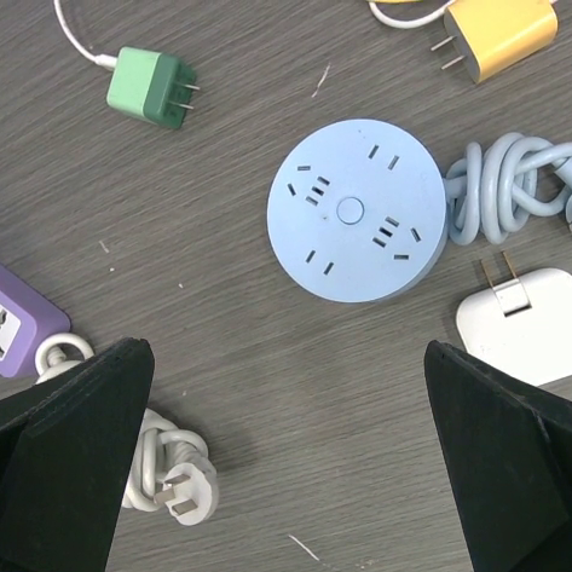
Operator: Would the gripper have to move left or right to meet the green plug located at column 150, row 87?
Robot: left
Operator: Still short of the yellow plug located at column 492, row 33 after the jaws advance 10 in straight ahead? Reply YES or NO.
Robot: NO
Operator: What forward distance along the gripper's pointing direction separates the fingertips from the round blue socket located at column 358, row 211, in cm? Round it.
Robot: 11
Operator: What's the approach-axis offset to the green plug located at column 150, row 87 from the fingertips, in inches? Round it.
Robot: 8
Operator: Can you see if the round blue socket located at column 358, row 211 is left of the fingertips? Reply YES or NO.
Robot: NO
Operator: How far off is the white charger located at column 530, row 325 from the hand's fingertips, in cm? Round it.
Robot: 16
